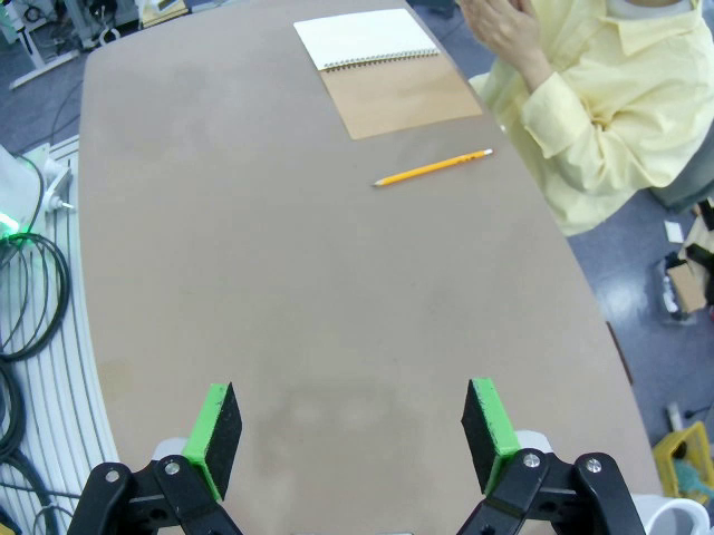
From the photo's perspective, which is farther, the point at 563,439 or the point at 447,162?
the point at 447,162

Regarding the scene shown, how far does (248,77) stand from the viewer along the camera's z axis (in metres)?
0.53

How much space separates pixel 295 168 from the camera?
0.48m

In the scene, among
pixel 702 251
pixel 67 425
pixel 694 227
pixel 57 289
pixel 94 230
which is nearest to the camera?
pixel 94 230

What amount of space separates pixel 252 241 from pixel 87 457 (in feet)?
1.35

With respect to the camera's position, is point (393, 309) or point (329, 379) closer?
point (329, 379)

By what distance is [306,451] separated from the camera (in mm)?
376

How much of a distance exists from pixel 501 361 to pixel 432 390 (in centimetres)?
8.7

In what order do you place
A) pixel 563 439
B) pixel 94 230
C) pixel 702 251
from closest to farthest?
pixel 563 439 → pixel 94 230 → pixel 702 251

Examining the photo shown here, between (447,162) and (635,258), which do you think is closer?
(447,162)

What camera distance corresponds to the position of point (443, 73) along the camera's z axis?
0.57 metres

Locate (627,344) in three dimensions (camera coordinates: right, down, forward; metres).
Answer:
(1.148, 0.284, 1.439)

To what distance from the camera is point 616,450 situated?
0.40m

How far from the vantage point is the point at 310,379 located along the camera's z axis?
1.317 ft

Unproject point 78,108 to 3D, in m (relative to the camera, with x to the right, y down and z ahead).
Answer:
(-1.351, -0.822, 1.509)

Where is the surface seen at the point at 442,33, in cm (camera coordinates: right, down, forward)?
(45.4, -130.5, 186.0)

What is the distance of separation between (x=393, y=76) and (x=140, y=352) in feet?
1.66

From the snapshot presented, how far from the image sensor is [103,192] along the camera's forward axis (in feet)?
1.48

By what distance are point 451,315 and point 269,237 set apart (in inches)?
8.70

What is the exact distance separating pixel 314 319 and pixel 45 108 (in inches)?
83.35

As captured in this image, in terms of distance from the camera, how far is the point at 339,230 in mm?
460

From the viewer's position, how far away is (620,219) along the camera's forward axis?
1.66 metres

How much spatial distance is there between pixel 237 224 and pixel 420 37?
44.5 cm
